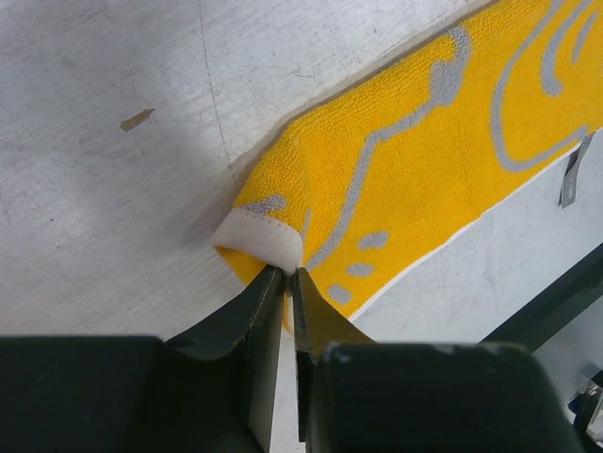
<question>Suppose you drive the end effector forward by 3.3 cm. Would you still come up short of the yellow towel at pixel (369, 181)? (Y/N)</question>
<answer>Y</answer>
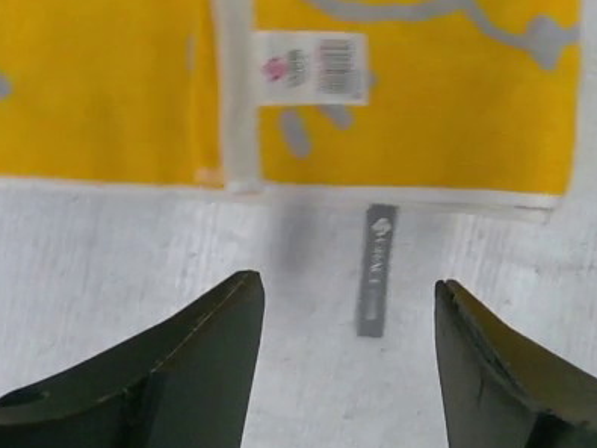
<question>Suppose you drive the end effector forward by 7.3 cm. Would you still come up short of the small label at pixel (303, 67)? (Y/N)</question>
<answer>Y</answer>
